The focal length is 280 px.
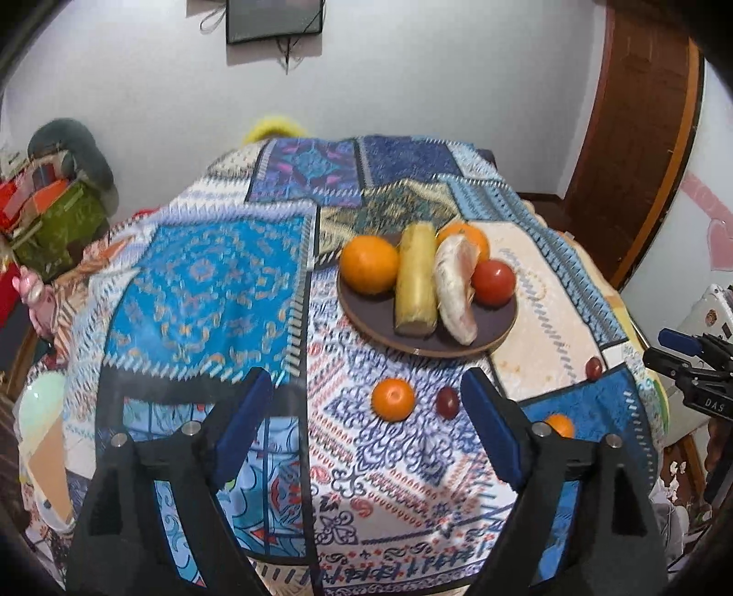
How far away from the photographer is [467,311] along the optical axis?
0.224 metres

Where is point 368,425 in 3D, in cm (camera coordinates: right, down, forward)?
(0.0, 10.0, 20.1)

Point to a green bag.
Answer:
[63, 225]

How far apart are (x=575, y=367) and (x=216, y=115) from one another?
1425mm

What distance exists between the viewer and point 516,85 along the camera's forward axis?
3.646 feet

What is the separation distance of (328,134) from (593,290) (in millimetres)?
1248

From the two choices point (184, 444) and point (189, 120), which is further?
point (189, 120)

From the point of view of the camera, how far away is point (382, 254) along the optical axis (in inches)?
10.51

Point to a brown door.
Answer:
(637,137)

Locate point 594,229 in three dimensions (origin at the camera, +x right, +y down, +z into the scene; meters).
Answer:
(1.627, -0.475, 1.489)

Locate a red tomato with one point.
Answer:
(494,282)

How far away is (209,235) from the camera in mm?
334

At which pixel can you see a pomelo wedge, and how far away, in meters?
(453, 288), 0.222 meters

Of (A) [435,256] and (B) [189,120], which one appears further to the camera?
(B) [189,120]

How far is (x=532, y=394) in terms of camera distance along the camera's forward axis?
217 millimetres

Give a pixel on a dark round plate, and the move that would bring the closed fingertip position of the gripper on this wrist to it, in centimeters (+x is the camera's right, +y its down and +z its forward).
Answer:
[366,316], offset (-0.1, -1.6, 12.9)

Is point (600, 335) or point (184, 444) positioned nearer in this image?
point (184, 444)

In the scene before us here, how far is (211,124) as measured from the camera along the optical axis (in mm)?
948

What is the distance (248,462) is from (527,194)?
2237 mm

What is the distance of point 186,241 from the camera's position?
1.026 ft

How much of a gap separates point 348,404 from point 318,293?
0.121 m

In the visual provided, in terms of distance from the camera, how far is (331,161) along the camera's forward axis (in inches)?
20.46

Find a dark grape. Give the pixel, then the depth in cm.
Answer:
(446, 402), 20.5 cm
